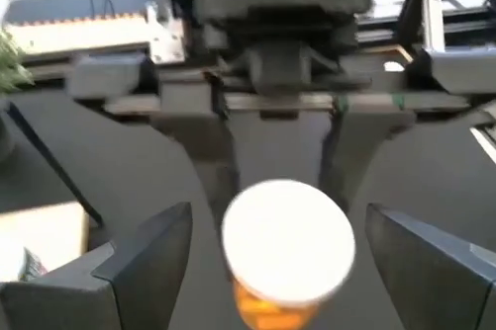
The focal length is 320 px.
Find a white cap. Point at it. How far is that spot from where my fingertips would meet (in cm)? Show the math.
Where the fingertips would meet: pixel (279, 221), depth ≈ 11.0 cm
White cap: pixel (285, 228), depth ≈ 11.1 cm
Ahead = object depth − fingertip depth = 11.1 − 11.0 = 0.1 cm
Right of the fingertips ≈ 0.2 cm
Down from the fingertips ≈ 0.3 cm
Distance = √(ahead² + right² + down²) = √(0.1² + 0.2² + 0.3²) = 0.4 cm
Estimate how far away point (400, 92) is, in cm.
14.1
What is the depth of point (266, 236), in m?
0.11
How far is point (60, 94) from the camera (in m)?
0.49
